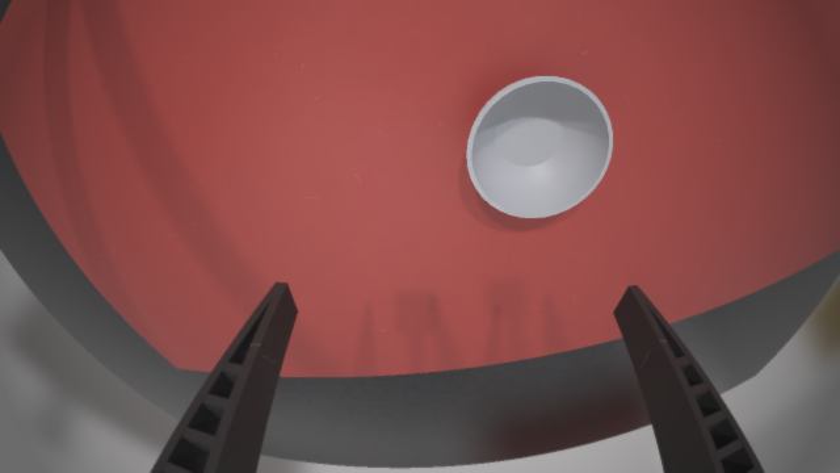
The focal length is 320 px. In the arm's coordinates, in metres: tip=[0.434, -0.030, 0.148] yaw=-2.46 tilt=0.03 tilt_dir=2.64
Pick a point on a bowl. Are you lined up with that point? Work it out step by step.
Bowl: at (540, 146)
Where the gripper would land: (441, 121)
Gap right in the image ~ 0.070 m
Gap up in the image ~ -0.013 m
Image right, in the arm's axes = (cos(yaw), sin(yaw)) = (cos(-2.46), sin(-2.46)) = (-0.777, -0.630)
Image up, in the arm's axes = (-sin(yaw), cos(yaw)) = (0.630, -0.777)
Move = gap right * image right + gap up * image up = 0.070 * (-0.777, -0.630) + (-0.013) * (0.630, -0.777) = (-0.063, -0.034) m
Target = tip + move = (0.434, -0.030) + (-0.063, -0.034) = (0.371, -0.064) m
Distance to move = sqrt((-0.063)**2 + (-0.034)**2) = 0.072 m
Lined up (within 0.02 m)? 0.072 >= 0.02, so no
